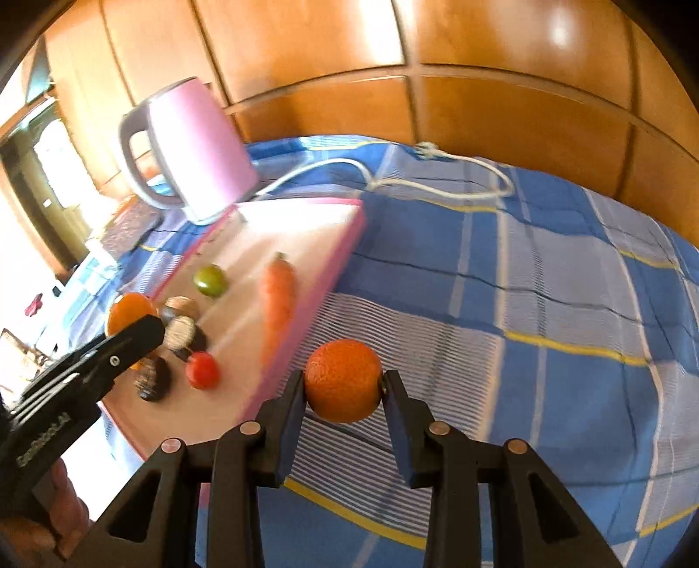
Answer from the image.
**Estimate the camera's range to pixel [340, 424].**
Somewhere near 6.3 in.

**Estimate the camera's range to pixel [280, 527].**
Somewhere near 4.7 in.

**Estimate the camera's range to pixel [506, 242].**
Somewhere near 9.2 in.

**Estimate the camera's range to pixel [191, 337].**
Somewhere near 7.8 in.

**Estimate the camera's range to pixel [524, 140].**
Somewhere near 11.5 in.

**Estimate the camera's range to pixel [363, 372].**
Somewhere near 4.3 in.

